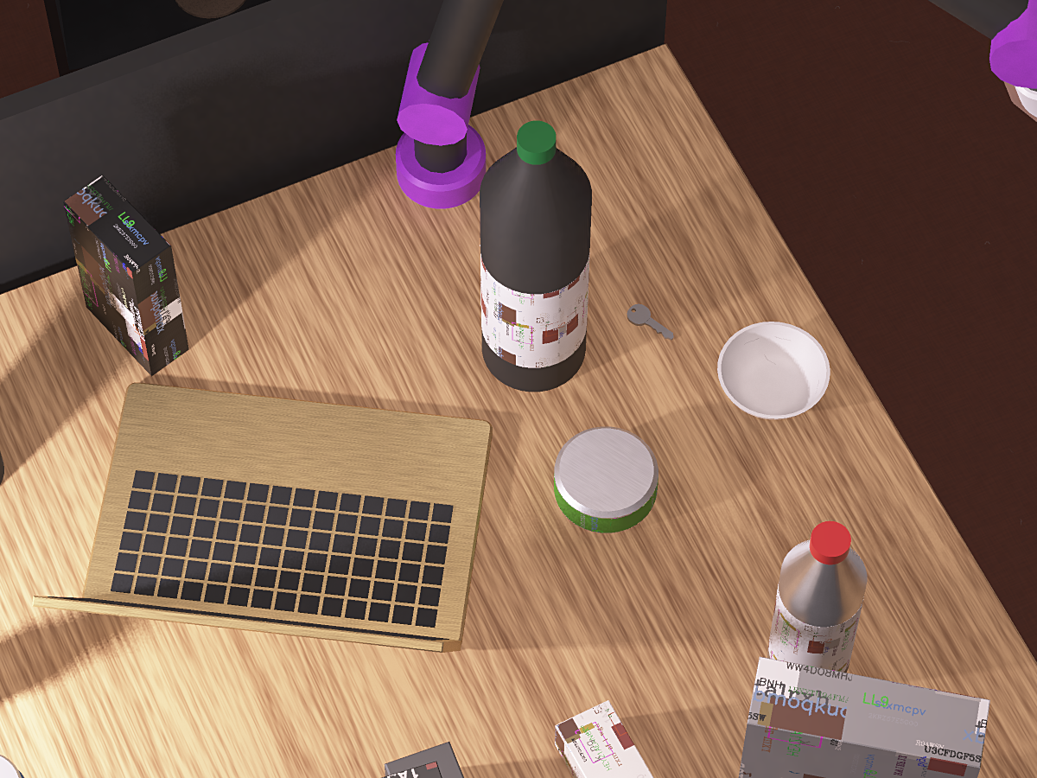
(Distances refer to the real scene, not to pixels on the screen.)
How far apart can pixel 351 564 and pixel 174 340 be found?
0.828ft

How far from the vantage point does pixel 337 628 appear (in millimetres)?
2410

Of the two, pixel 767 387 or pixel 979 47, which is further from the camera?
pixel 979 47

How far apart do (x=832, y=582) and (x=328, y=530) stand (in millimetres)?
438

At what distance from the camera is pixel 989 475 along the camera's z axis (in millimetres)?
3635

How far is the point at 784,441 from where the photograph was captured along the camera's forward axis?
2.628 metres

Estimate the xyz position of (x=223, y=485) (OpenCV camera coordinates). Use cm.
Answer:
(-24.2, 7.9, 259.2)

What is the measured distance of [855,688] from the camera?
2.282 meters

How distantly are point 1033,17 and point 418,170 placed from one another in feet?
2.049

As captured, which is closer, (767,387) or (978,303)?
(767,387)

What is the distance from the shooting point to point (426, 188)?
271.5 centimetres

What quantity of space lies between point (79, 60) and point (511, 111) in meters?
0.916

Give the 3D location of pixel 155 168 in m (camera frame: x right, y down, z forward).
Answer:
(-0.308, -0.187, 2.688)

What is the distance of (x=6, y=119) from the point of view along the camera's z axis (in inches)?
100.13

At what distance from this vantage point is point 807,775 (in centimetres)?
232.4

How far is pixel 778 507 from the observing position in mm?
2597

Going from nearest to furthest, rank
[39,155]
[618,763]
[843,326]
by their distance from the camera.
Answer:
[618,763] → [39,155] → [843,326]
